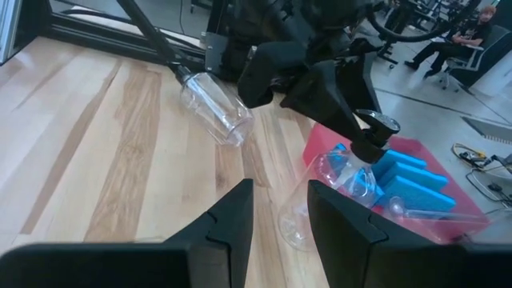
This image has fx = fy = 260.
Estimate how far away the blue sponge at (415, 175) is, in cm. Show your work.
Physical size ≈ 10.9 cm
Opposite edges: (384, 173), (447, 179)
Size in the image = √((447 - 384)² + (179 - 173)²) = 63 px
Depth = focal length × physical size / size in the image = 260 × 10.9 / 63 = 45.0 cm
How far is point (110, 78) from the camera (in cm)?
45.2
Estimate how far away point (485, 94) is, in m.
4.34
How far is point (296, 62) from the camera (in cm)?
22.2
